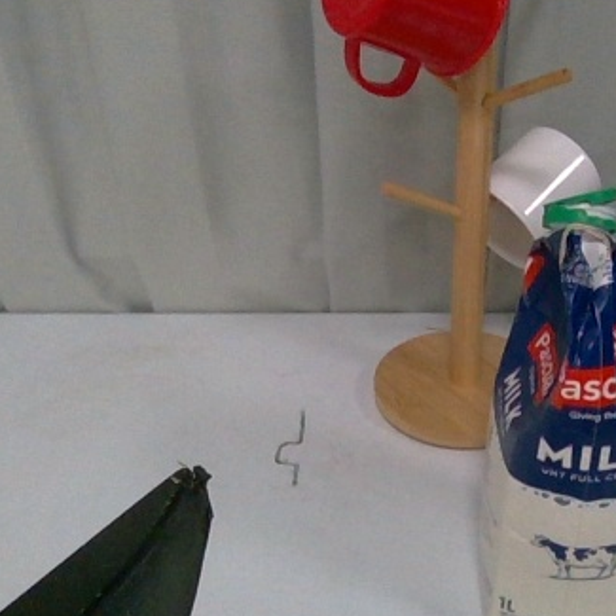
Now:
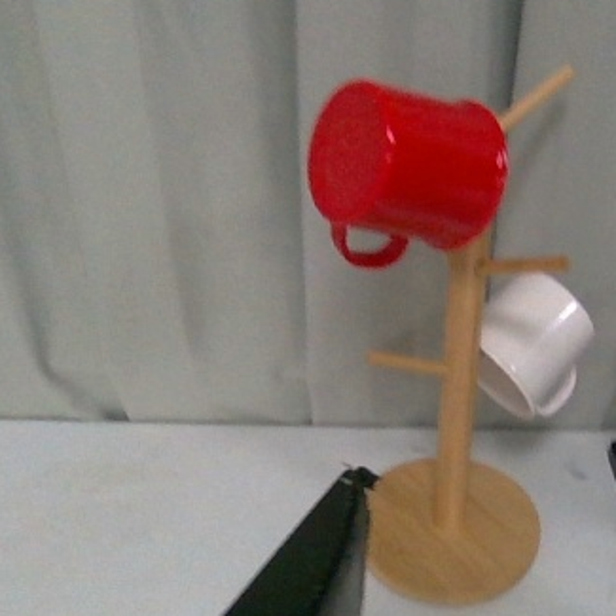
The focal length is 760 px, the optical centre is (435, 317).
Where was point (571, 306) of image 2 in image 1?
[579, 157]
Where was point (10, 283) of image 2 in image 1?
[38, 161]
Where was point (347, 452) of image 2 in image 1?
[364, 334]
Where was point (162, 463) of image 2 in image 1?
[187, 344]
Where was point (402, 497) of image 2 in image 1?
[419, 362]
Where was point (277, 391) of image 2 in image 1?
[296, 272]
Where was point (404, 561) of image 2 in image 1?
[424, 412]
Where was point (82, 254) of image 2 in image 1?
[106, 130]
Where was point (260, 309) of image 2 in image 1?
[278, 184]
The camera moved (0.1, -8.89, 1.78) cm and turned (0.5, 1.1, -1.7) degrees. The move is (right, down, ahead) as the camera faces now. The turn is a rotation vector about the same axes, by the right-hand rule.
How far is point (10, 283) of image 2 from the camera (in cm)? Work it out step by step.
In image 1: (38, 161)
Lens distortion: small
With the camera's turn undone = (38, 161) rotated by (-0.5, -1.1, 1.7) degrees = (25, 154)
Shift in y = 154 - 283 = -129 px
Pixels from centre = 154 - 317 = -163 px
Depth = (focal length * move down - pixels from centre * move ahead) / shift = (760 * (-8.89) - (-163) * 1.78) / (-129) = (-6756.4 - (-290.14)) / (-129) = -6466.26 / (-129) = 50.1 cm
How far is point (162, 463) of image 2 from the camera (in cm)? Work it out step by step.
In image 1: (187, 344)
Lens distortion: small
With the camera's turn undone = (187, 344) rotated by (-0.5, -1.1, 1.7) degrees = (170, 343)
Shift in y = 343 - 463 = -120 px
Pixels from centre = 343 - 317 = 26 px
Depth = (focal length * move down - pixels from centre * move ahead) / shift = (760 * (-8.89) - 26 * 1.78) / (-120) = (-6756.4 - 46.28) / (-120) = -6802.68 / (-120) = 56.7 cm
